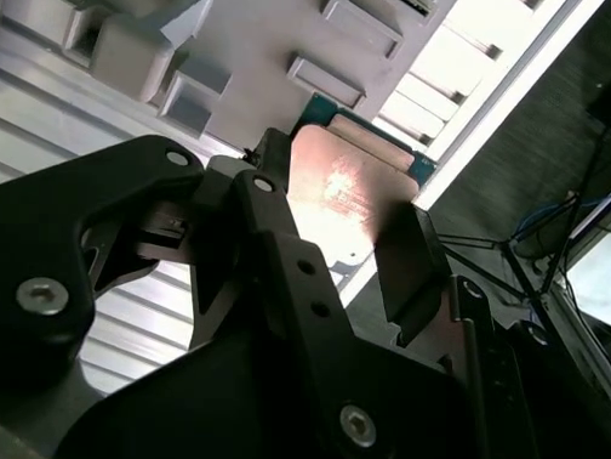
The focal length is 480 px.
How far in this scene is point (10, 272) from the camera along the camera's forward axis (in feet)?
0.212

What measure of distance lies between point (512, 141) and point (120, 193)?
134.9cm

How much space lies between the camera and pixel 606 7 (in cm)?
108.1

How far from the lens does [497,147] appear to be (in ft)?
4.236

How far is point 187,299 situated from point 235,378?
424 mm

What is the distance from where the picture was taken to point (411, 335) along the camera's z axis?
0.409 feet

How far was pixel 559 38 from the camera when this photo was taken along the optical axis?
1.101ft

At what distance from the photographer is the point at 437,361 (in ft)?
0.329

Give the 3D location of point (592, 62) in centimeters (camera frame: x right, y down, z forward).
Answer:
(70.0, -40.7, 115.2)

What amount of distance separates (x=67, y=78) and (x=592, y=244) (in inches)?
52.61

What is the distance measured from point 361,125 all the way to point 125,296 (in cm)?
40.1

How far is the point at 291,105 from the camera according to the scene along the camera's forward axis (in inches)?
14.12

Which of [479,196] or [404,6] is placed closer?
[404,6]

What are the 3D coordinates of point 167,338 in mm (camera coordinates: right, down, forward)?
(-145, 114, 508)

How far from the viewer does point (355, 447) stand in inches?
2.34

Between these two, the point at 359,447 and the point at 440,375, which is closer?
the point at 359,447

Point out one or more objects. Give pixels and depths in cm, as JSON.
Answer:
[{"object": "cpu", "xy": [341, 190], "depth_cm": 14.8}]

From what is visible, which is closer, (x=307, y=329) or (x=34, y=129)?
(x=307, y=329)
